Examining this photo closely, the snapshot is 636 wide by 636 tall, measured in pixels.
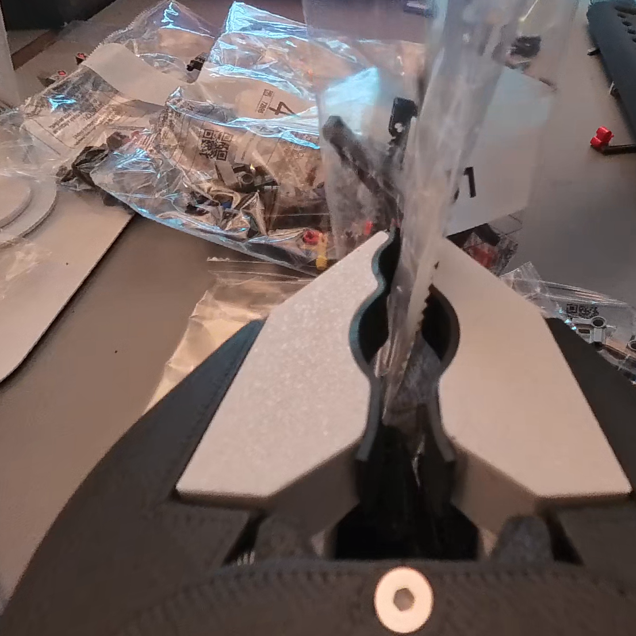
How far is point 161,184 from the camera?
26.3 cm

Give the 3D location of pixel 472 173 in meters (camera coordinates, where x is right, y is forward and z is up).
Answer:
(0.047, 0.129, 0.044)

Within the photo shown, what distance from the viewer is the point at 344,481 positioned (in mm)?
72

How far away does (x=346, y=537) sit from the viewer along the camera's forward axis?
17.1 cm

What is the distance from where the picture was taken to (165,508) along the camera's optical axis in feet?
0.23

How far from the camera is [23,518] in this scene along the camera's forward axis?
0.20 m

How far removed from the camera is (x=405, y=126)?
0.13 metres

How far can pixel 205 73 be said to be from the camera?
11.76 inches

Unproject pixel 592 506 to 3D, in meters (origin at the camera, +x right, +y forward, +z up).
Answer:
(0.037, 0.059, -0.025)

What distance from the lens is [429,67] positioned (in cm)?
8.8

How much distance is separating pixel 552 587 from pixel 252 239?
0.22 m

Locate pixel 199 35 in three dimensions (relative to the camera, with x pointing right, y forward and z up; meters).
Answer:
(-0.097, 0.413, 0.249)

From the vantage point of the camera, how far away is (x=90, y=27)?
468mm
